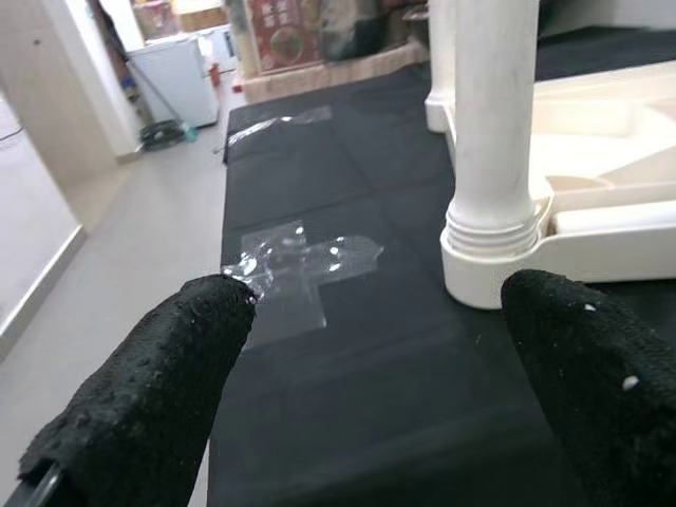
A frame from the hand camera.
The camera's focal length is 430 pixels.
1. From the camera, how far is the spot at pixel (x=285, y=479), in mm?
192 millimeters or so.
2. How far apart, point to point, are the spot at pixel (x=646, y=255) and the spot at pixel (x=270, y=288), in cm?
It comes to 24.0 centimeters.
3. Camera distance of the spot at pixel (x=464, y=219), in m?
Around 0.242 meters.
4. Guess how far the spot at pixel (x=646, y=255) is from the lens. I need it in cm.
24.1 centimeters.
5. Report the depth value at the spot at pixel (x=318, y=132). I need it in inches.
The camera is 25.2 inches from the spot at pixel (x=318, y=132).
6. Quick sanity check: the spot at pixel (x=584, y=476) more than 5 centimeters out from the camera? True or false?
True
